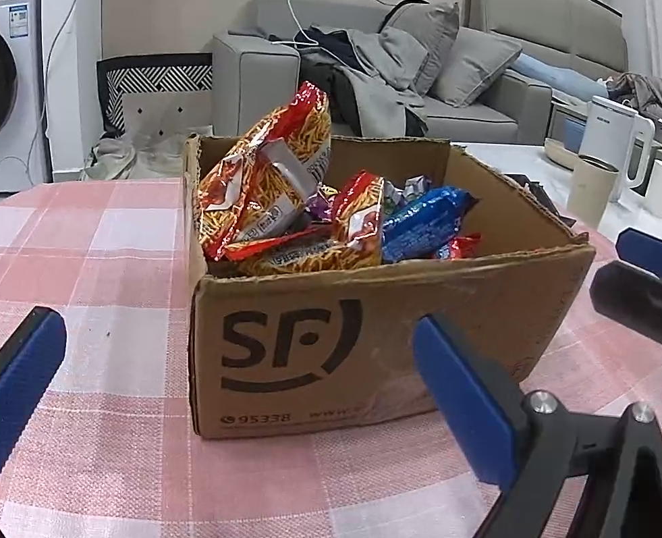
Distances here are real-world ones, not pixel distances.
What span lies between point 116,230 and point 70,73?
4.910 feet

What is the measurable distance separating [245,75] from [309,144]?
51.47 inches

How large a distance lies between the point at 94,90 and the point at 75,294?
2163mm

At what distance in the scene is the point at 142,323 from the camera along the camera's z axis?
0.344 m

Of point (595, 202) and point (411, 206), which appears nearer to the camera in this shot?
point (411, 206)

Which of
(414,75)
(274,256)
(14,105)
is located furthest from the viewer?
(414,75)

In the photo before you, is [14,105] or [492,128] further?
[492,128]

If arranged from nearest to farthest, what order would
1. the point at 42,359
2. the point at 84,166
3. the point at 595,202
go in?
the point at 42,359 → the point at 595,202 → the point at 84,166

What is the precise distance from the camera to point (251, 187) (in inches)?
8.38

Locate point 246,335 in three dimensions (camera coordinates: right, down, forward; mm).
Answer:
(-41, 34, 204)

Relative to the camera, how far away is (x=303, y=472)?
25.9 centimetres

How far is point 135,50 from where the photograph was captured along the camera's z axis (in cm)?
219.3

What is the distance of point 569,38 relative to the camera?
10.246 feet

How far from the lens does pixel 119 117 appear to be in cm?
229.6

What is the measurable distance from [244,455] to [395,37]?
2.316 m

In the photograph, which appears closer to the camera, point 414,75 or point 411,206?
point 411,206

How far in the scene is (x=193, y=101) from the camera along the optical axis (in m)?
2.425

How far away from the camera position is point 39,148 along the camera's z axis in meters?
1.520

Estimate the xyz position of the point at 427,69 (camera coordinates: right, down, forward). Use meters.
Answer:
(0.611, -1.113, 2.197)

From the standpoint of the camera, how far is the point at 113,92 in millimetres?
2205

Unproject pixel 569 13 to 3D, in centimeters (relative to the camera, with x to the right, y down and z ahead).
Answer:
(250.6, -221.7, 301.2)

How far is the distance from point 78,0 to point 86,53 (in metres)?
0.331

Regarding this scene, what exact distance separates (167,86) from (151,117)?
22.6 cm
